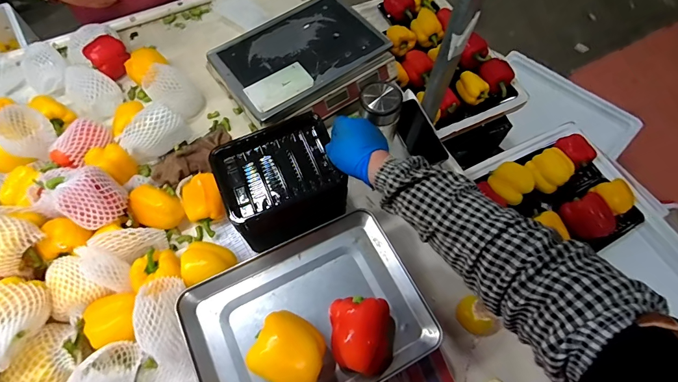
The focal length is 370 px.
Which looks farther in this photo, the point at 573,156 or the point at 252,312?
the point at 573,156

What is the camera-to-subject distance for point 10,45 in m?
1.91

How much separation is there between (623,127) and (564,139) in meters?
1.05

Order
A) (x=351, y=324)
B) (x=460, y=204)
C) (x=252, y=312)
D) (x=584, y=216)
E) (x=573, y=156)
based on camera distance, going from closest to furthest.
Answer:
(x=460, y=204)
(x=351, y=324)
(x=252, y=312)
(x=584, y=216)
(x=573, y=156)

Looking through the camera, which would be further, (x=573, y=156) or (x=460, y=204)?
(x=573, y=156)

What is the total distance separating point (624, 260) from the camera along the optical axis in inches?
40.49

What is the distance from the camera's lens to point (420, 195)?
435 millimetres

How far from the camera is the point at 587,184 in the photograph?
1.05m

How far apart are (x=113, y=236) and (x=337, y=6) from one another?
2.202ft

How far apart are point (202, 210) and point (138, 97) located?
39.3 centimetres

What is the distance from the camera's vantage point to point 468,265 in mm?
404

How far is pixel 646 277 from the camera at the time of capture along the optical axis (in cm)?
100.8

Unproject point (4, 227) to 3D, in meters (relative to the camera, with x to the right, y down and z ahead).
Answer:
(-0.530, 0.057, 0.581)

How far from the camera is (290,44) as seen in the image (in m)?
0.80

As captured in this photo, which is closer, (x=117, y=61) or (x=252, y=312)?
(x=252, y=312)

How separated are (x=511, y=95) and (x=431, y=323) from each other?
90.4 cm

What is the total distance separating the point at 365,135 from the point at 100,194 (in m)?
0.46

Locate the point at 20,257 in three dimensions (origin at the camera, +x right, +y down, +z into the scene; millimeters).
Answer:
(-509, 106, 586)

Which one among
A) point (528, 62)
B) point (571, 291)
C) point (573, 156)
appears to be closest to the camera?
point (571, 291)

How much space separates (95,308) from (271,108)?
1.491ft

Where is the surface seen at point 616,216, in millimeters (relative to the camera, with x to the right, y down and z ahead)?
(731, 68, 965)

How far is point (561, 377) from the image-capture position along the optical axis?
1.041 ft

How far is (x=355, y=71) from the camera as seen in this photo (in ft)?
2.52
